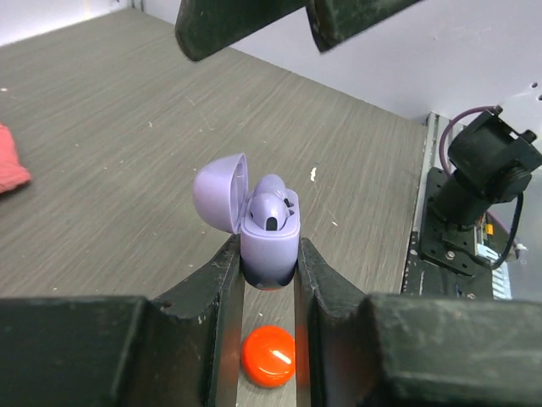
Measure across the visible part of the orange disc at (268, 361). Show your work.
True span ≈ 4.8 cm
Edges: (268, 326), (268, 387)
Span in the image = 387 − 326 = 61 px
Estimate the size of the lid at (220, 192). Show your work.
True span ≈ 2.7 cm
Edges: (219, 158), (222, 230)
Span in the image = √((222 − 219)² + (230 − 158)²) = 72 px
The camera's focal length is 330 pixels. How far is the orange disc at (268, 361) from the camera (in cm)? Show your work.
Distance = focal length × true span / span in the image = 330 × 4.8 / 61 = 26.0 cm
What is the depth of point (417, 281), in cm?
38.3
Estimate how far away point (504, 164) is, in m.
0.355
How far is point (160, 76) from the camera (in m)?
0.573
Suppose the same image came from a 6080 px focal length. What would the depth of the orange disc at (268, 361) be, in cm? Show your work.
Distance = focal length × true span / span in the image = 6080 × 4.8 / 61 = 478.4 cm
